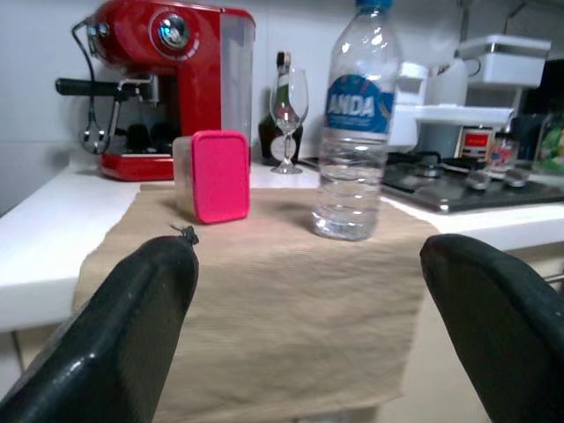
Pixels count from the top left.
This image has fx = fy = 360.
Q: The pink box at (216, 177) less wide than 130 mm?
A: yep
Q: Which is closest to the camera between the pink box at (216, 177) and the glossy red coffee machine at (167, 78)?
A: the pink box
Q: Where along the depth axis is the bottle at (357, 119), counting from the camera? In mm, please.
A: roughly 294 mm
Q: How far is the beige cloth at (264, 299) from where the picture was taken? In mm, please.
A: roughly 296 mm
